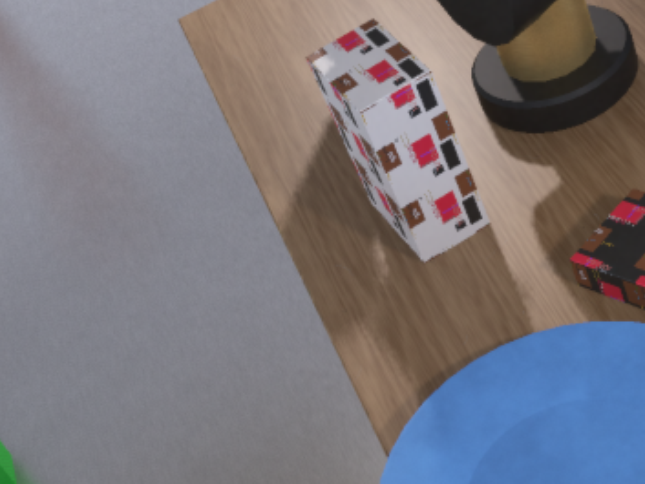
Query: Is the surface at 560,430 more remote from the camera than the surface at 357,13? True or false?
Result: False.
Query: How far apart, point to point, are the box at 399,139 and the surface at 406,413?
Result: approx 8.0 inches
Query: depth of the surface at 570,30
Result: Roughly 48.3 inches from the viewpoint.
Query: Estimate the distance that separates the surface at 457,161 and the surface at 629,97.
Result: Roughly 7.6 inches in a straight line.
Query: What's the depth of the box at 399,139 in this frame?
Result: Roughly 44.1 inches from the viewpoint.
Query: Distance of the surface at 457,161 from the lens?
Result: 45.4 inches, roughly.
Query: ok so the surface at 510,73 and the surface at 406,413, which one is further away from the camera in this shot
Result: The farther one is the surface at 510,73.
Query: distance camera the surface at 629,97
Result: The surface at 629,97 sits about 49.4 inches away.
